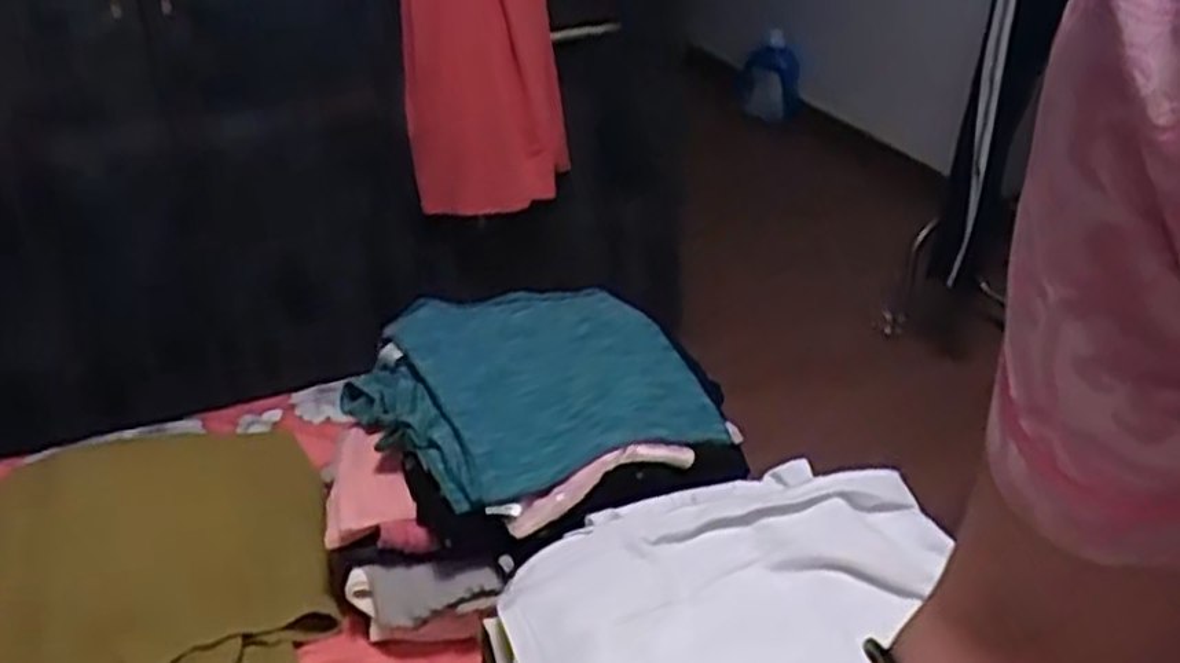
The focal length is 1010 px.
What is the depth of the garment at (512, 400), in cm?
83.8
